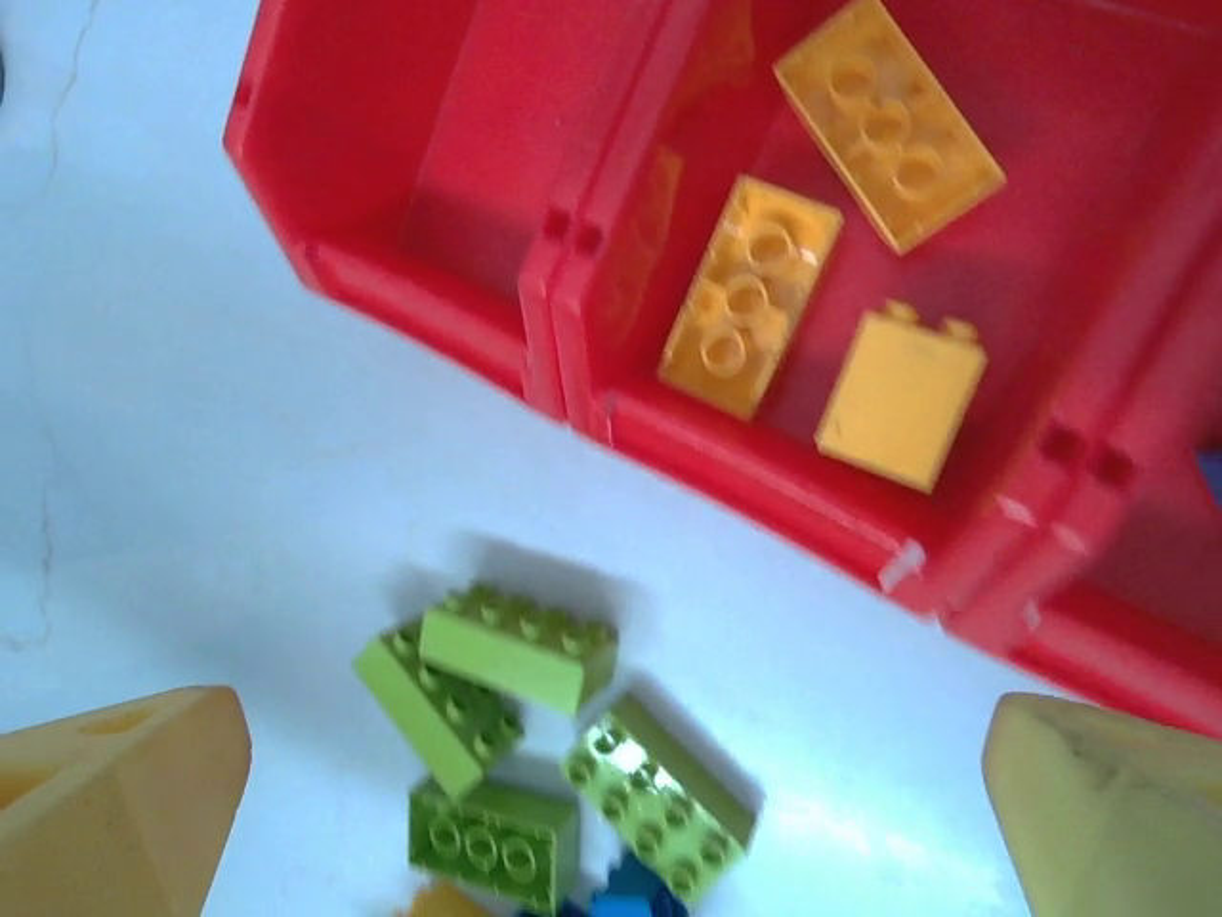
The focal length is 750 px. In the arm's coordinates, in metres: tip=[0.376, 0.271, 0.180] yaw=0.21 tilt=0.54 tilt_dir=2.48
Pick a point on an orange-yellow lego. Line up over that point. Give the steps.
Orange-yellow lego: at (909, 157)
Spot straight below the gripper: (780, 550)
Gap right in the image ≈ 0.032 m
Gap up in the image ≈ 0.109 m
Image right, in the arm's axes = (cos(yaw), sin(yaw)) = (cos(0.21), sin(0.21)) = (0.978, 0.208)
Image up, in the arm's axes = (-sin(yaw), cos(yaw)) = (-0.208, 0.978)
Move = gap right × image right + gap up × image up = 0.032 × (0.978, 0.208) + 0.109 × (-0.208, 0.978) = (0.009, 0.113) m
New position = tip + move = (0.376, 0.271) + (0.009, 0.113) = (0.385, 0.384) m
Length of the move = √(0.009² + 0.113²) = 0.113 m
Lined up before moving (within 0.02 m)? 0.113 ≥ 0.02, so no
